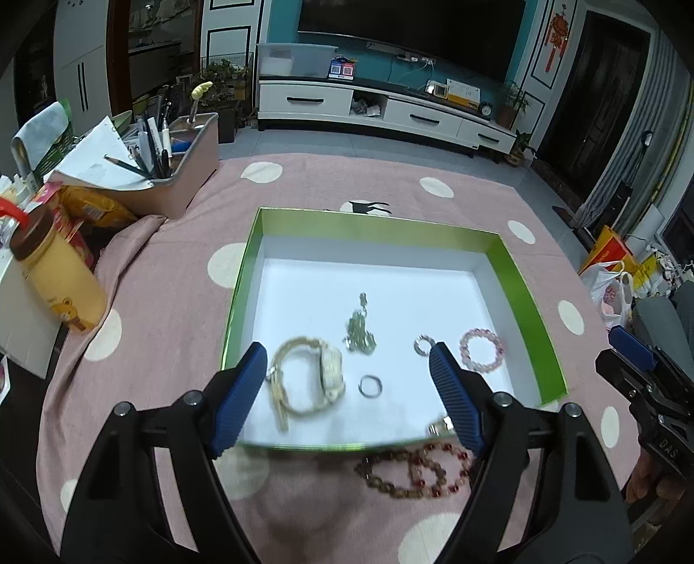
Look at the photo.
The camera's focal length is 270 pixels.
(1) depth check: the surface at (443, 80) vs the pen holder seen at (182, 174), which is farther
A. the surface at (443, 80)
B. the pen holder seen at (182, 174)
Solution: A
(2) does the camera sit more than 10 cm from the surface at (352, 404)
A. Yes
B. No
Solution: A
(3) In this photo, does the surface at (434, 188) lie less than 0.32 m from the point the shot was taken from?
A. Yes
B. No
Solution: B
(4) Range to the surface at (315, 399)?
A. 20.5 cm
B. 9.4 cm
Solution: A
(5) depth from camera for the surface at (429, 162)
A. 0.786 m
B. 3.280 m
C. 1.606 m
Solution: C
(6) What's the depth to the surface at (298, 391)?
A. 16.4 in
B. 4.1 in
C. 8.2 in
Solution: C
